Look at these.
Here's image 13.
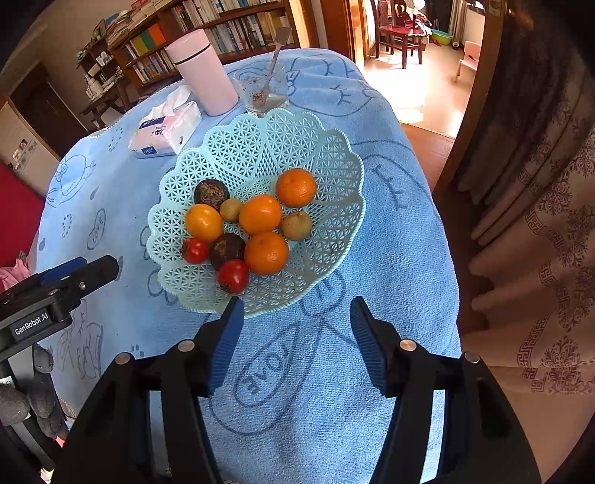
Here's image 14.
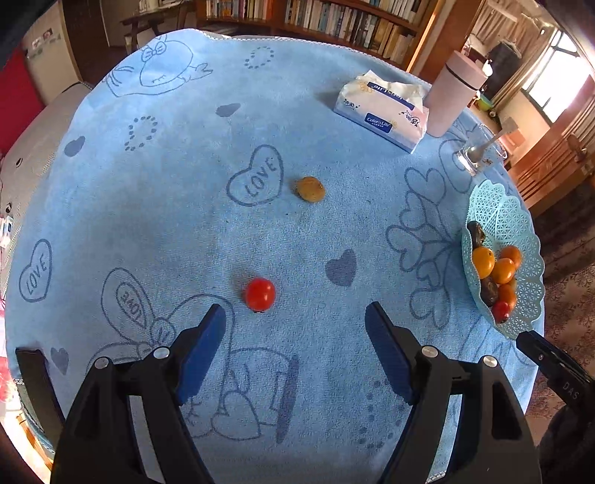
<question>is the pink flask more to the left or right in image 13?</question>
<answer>left</answer>
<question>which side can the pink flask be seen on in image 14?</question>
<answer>right</answer>
